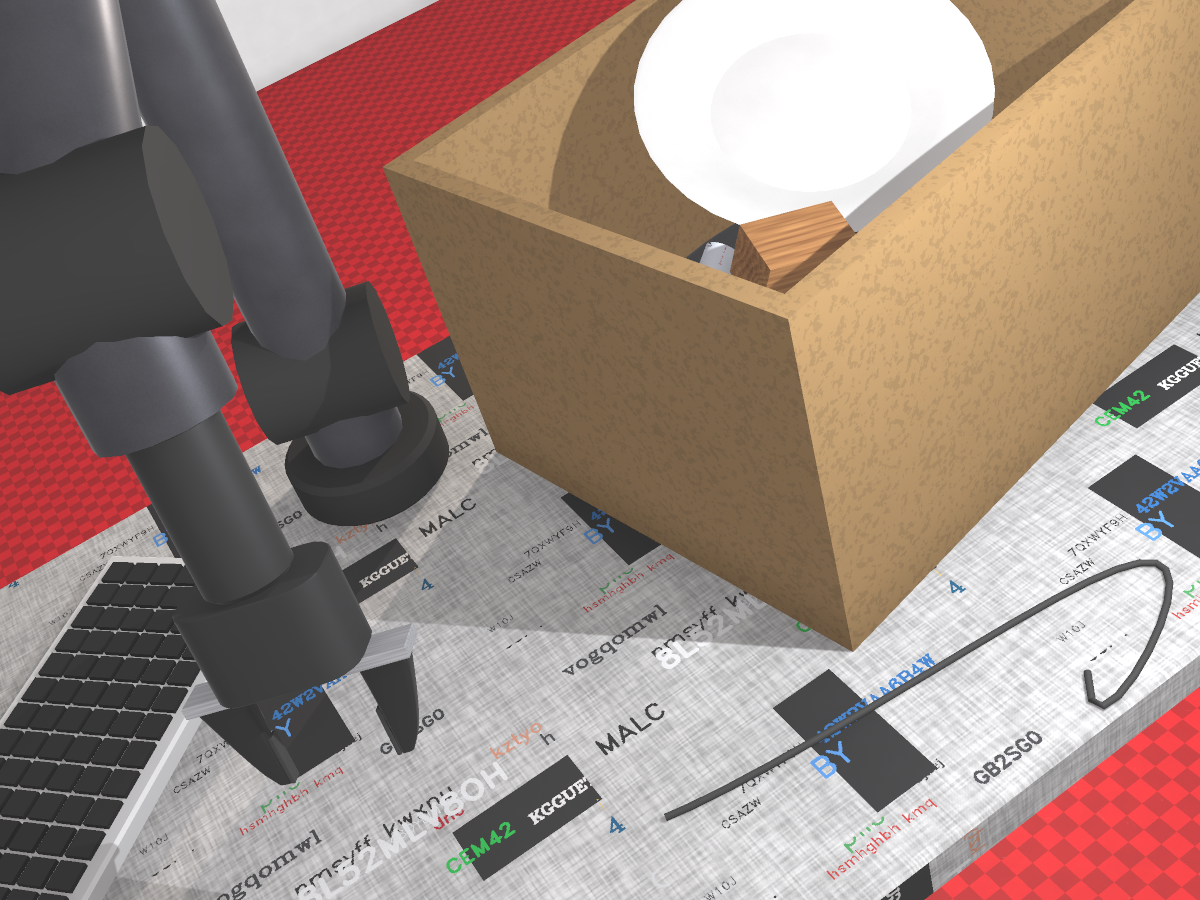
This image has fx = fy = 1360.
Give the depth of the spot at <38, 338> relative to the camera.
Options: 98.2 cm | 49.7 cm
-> 49.7 cm
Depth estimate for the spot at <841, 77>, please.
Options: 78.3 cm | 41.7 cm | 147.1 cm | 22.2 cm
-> 78.3 cm
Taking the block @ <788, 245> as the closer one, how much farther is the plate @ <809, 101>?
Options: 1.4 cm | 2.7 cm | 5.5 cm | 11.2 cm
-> 11.2 cm
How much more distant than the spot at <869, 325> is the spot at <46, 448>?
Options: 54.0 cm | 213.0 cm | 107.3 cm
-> 213.0 cm
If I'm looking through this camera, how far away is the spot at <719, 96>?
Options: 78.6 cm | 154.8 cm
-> 78.6 cm
